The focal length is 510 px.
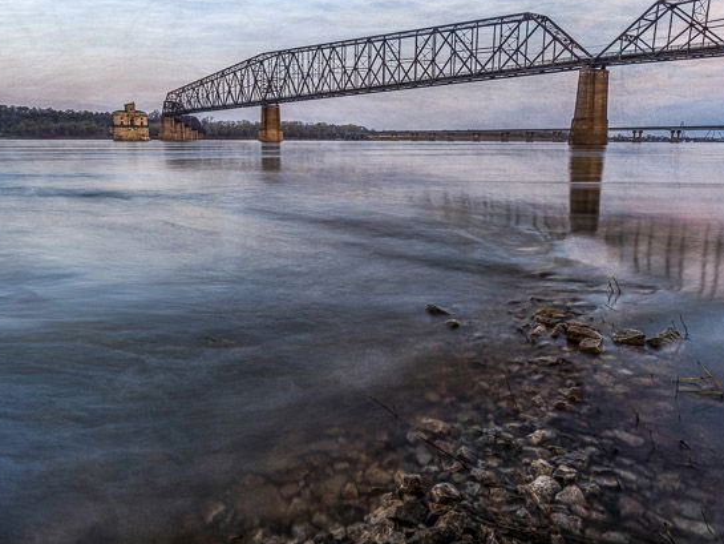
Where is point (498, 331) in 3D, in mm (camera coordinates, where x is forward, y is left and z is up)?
(4642, -1227, -532)

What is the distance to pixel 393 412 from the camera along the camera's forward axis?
128 inches

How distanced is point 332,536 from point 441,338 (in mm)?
2438

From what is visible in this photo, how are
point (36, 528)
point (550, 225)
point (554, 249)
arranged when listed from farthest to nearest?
1. point (550, 225)
2. point (554, 249)
3. point (36, 528)

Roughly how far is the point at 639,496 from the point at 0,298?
20.3 ft

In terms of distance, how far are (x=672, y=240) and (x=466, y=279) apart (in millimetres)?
4846

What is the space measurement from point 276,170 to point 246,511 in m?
29.4

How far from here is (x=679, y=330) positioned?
4633mm

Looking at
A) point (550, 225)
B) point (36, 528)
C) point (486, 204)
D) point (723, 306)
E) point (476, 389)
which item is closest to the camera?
point (36, 528)

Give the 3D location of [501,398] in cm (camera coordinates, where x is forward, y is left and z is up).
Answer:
(340, -91, -82)

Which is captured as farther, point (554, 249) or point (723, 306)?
point (554, 249)

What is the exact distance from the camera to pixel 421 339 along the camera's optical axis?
448cm

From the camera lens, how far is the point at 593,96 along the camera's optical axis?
6635 centimetres

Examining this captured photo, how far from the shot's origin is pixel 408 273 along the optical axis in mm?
6842

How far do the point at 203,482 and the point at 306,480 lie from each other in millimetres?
518

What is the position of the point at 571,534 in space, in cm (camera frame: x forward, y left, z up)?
(226, -90, -112)

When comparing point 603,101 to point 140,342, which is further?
point 603,101

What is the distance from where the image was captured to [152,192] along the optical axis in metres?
18.4

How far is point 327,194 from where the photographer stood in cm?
1745

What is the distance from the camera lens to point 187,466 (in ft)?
8.97

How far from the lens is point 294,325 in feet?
15.9

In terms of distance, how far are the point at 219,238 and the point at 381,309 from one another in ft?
16.4

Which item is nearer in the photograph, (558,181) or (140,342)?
(140,342)
